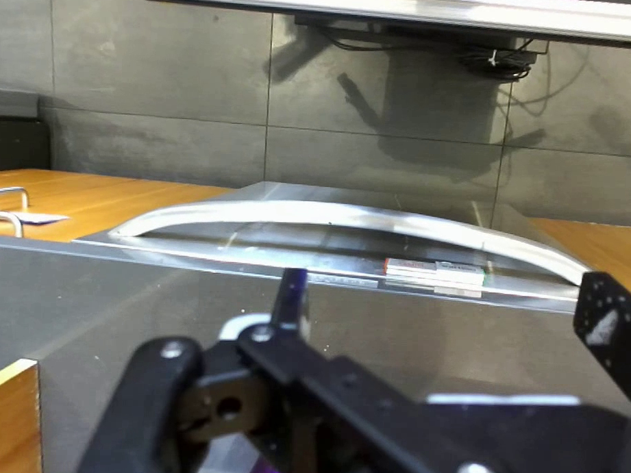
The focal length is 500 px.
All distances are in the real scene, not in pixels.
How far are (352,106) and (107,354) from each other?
0.899 m

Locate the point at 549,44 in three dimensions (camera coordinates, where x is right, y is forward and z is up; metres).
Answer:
(0.545, 1.137, 0.449)

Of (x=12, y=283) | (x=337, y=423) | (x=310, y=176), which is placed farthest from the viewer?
(x=310, y=176)

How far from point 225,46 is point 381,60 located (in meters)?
0.398

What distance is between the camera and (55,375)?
1.830 ft

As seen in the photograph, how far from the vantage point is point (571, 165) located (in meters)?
1.181

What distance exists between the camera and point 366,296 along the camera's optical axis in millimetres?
473

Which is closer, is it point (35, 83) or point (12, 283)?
point (12, 283)

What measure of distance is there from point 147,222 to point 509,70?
0.887m

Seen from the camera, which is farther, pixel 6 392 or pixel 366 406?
pixel 6 392

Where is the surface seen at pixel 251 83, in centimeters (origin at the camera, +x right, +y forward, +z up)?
(-16.0, 129.5, 38.9)

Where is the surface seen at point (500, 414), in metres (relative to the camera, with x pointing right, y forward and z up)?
(0.034, 0.091, -0.033)

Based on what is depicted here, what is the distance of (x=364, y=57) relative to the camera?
1.224 m

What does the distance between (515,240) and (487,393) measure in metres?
0.160

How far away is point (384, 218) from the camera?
0.549m

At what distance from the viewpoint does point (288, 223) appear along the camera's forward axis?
61.2cm

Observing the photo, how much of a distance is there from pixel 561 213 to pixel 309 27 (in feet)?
2.539

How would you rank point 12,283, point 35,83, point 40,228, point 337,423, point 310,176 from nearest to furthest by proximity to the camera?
point 337,423, point 12,283, point 40,228, point 310,176, point 35,83

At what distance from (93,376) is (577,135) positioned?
1130 mm

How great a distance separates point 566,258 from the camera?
0.503m

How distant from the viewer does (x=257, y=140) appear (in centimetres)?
132.4

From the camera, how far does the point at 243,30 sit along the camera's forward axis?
1270 millimetres

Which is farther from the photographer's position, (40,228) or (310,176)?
(310,176)
